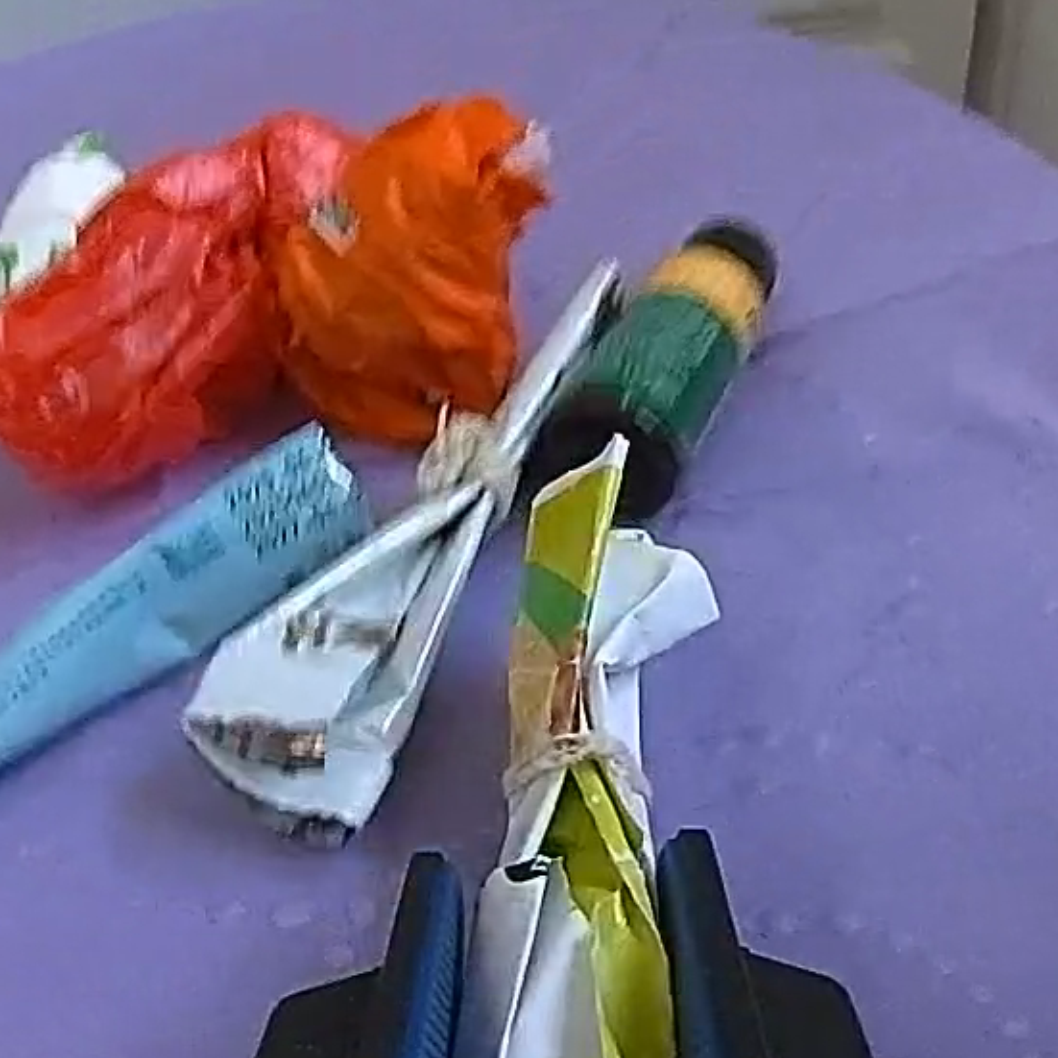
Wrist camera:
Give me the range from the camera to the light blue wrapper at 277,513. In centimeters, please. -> 16.1 centimeters
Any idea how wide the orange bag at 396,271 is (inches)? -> 1.5 inches
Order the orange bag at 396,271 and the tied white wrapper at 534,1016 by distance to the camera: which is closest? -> the tied white wrapper
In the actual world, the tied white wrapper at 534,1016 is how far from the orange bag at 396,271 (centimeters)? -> 12.1 centimeters
